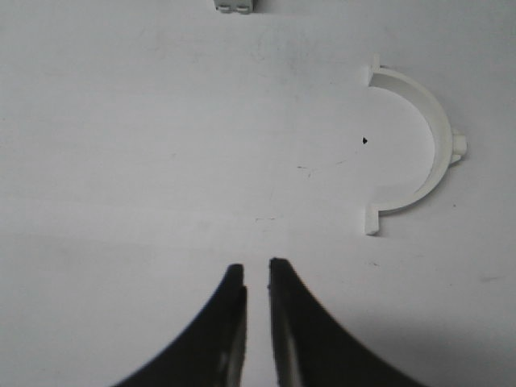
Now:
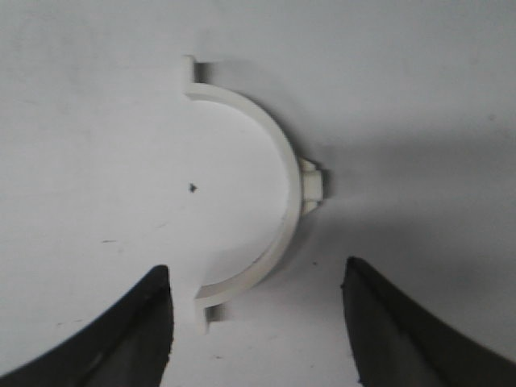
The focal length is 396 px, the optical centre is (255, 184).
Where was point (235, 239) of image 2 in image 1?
[394, 180]
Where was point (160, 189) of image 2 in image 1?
[342, 138]
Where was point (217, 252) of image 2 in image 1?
[379, 187]
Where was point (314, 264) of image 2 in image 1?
[454, 205]
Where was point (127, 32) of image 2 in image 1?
[331, 43]
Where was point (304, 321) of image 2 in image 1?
[445, 247]
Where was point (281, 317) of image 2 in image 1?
[426, 241]
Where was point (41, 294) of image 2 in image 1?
[248, 197]
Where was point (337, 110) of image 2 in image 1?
[472, 104]
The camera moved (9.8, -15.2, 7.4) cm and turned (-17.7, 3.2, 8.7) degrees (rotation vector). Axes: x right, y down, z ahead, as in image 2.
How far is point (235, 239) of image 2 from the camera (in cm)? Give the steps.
Same point in image 1: (394, 180)
Lens distortion: small
Corrected for the turn = (394, 180) rotated by (17.7, -3.2, -8.7) degrees = (365, 34)
Disparity in y = 34 − 239 = -205 px
Pixels from centre = 34 − 184 = -150 px
Depth = (focal length × move down − pixels from centre × move ahead) / disparity = (396 × (-15.2) − (-150) × 7.4) / (-205) = (-6019.2 − (-1110)) / (-205) = -4909.2 / (-205) = 23.9 cm
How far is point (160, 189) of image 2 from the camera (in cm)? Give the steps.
Same point in image 1: (342, 138)
Lens distortion: small
Corrected for the turn = (342, 138) rotated by (17.7, -3.2, -8.7) degrees = (308, -6)
Disparity in y = -6 − 189 = -195 px
Pixels from centre = -6 − 184 = -190 px
Depth = (focal length × move down − pixels from centre × move ahead) / disparity = (396 × (-15.2) − (-190) × 7.4) / (-195) = (-6019.2 − (-1406)) / (-195) = -4613.2 / (-195) = 23.7 cm
